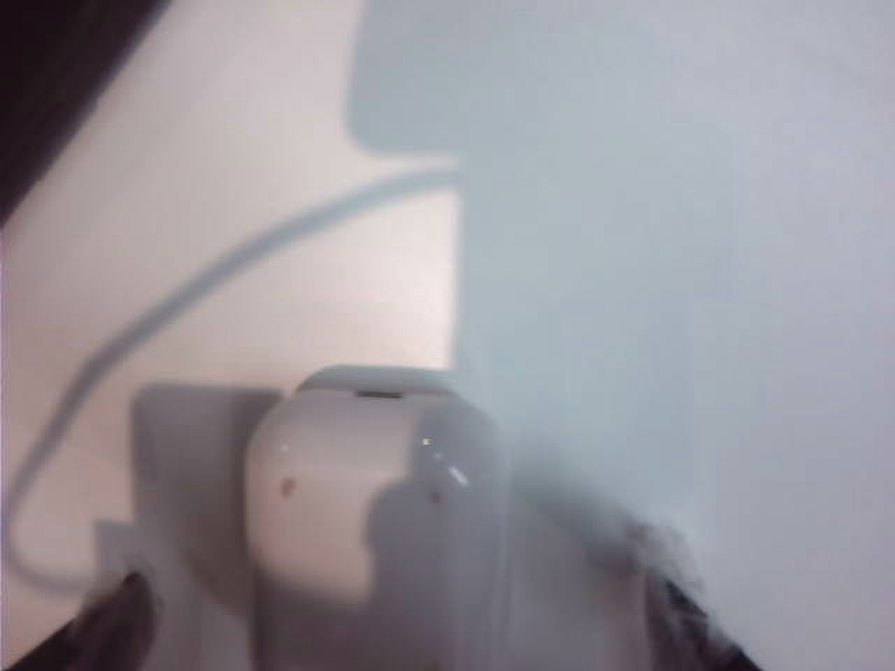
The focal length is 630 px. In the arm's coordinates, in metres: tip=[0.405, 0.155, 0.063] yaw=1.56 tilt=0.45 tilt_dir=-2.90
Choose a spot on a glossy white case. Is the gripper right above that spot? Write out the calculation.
Glossy white case: at (375, 510)
Spot straight below the gripper: (398, 575)
Error right in the picture ≈ -0.003 m
Error up in the picture ≈ 0.010 m
Picture right, in the arm's axes = (cos(yaw), sin(yaw)) = (cos(1.56), sin(1.56)) = (0.011, 1.000)
Picture up, in the arm's axes = (-sin(yaw), cos(yaw)) = (-1.000, 0.011)
Move = error right * picture right + error up * picture up = -0.003 * (0.011, 1.000) + 0.010 * (-1.000, 0.011) = (-0.010, -0.003) m
New position = tip + move = (0.405, 0.155) + (-0.010, -0.003) = (0.395, 0.152) m
Distance to move = sqrt((-0.010)^2 + (-0.003)^2) = 0.010 m
Lined up (within 0.02 m)? 0.010 < 0.02, so yes
